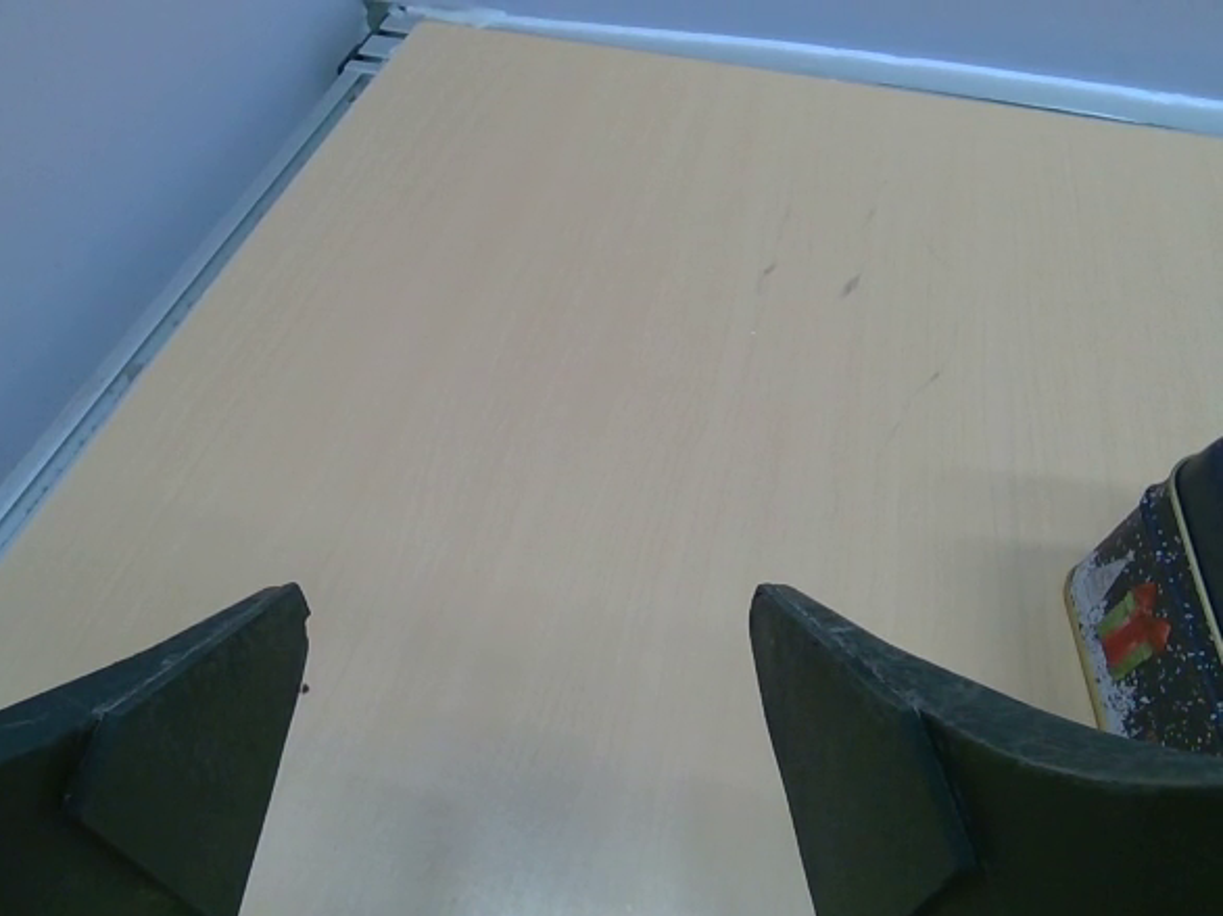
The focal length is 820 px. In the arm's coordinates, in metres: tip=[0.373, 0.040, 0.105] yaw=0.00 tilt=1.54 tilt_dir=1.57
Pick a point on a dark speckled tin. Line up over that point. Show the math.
Dark speckled tin: pixel (1142, 604)
Going straight down, the gripper lands at: (543, 775)
Gap right in the image ~ 0.159 m
Gap up in the image ~ 0.031 m
Image right, in the arm's axes = (cos(yaw), sin(yaw)) = (cos(0.00), sin(0.00)) = (1.000, 0.000)
Image up, in the arm's axes = (-sin(yaw), cos(yaw)) = (0.000, 1.000)
Move = gap right * image right + gap up * image up = 0.159 * (1.000, 0.000) + 0.031 * (0.000, 1.000) = (0.159, 0.031) m
Goal = tip + move = (0.373, 0.040) + (0.159, 0.031) = (0.532, 0.071) m
Length of the move = sqrt(0.159**2 + 0.031**2) = 0.162 m
Lined up to begin with (within 0.02 m)? 0.162 >= 0.02, so no
